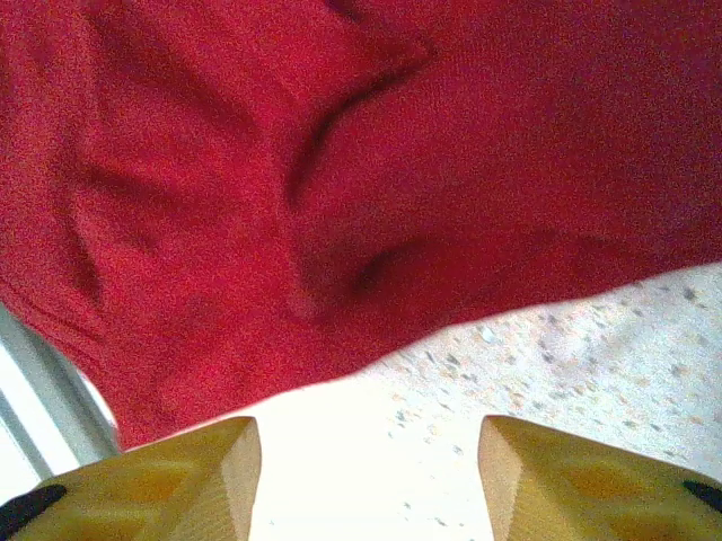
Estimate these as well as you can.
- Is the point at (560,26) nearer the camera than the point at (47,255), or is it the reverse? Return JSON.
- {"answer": "point at (560,26)"}
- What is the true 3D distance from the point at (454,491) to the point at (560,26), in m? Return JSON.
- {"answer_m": 0.146}
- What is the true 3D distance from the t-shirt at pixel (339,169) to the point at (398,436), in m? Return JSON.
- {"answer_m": 0.089}
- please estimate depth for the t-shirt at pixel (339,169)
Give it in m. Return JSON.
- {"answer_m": 0.127}
